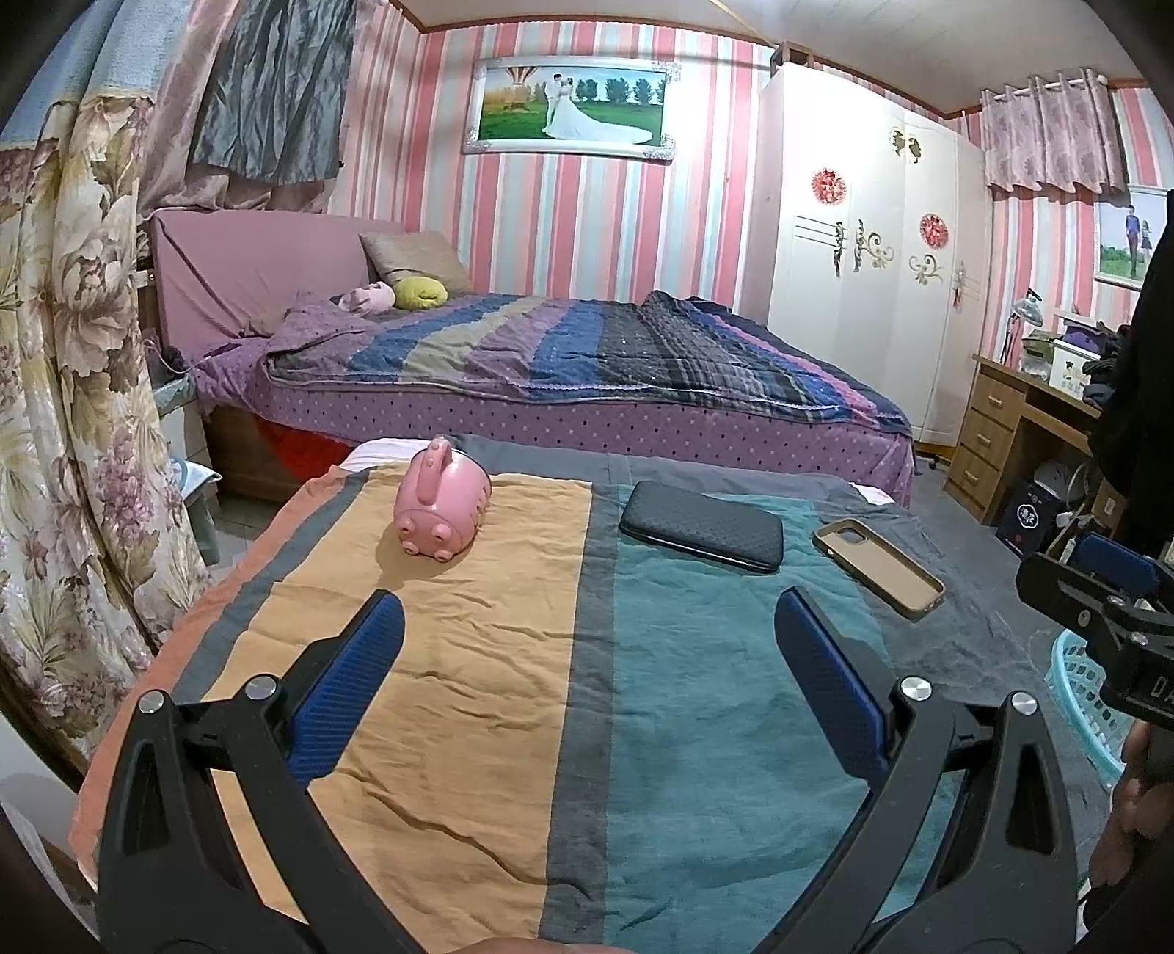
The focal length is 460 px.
If you measured the black case at x=727, y=531 with a tape, what would you get along its longest side in cm? 15.4
i need the depth for the tan phone case at x=853, y=544
Answer in cm. 41.7
Say how far the black case at x=727, y=531 is from the striped blanket at x=666, y=349. Answer in cm. 84.0
